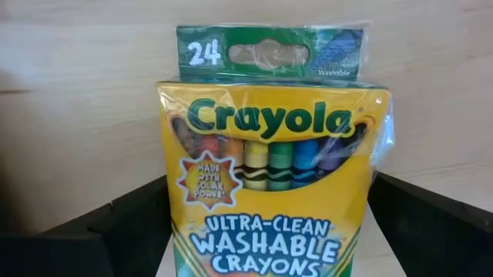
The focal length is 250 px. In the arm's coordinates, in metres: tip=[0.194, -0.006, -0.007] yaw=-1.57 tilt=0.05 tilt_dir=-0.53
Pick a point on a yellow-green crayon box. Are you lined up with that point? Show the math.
Yellow-green crayon box: at (274, 201)
Going straight down, the gripper lands at: (272, 184)
Error right in the picture ≈ -0.002 m
Error up in the picture ≈ 0.009 m (measured parallel to the ground, though from here the point appears below the landing spot)
Picture right, in the arm's axes = (cos(yaw), sin(yaw)) = (cos(-1.57), sin(-1.57)) = (0.001, -1.000)
Picture up, in the arm's axes = (-sin(yaw), cos(yaw)) = (1.000, 0.001)
Move = error right * picture right + error up * picture up = -0.002 * (0.001, -1.000) + 0.009 * (1.000, 0.001) = (0.009, 0.002) m
Goal = tip + move = (0.194, -0.006) + (0.009, 0.002) = (0.203, -0.004) m
Distance to move = sqrt(0.009^2 + 0.002^2) = 0.009 m
Lined up (within 0.02 m)? 0.009 < 0.02, so yes
